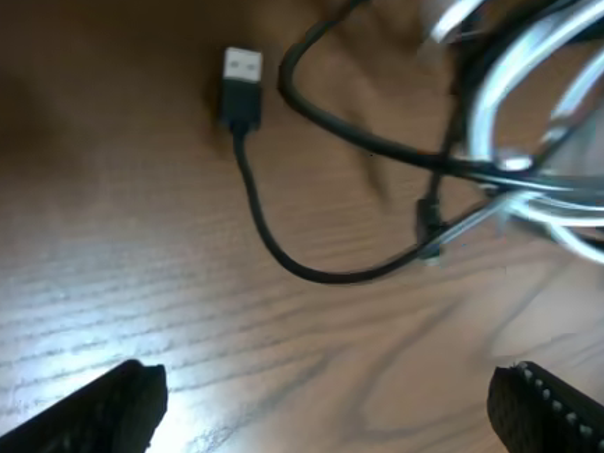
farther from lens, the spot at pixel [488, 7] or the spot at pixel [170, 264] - The spot at pixel [488, 7]
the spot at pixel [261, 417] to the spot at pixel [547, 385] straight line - 14.5 centimeters
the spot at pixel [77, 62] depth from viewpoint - 14.4 centimeters
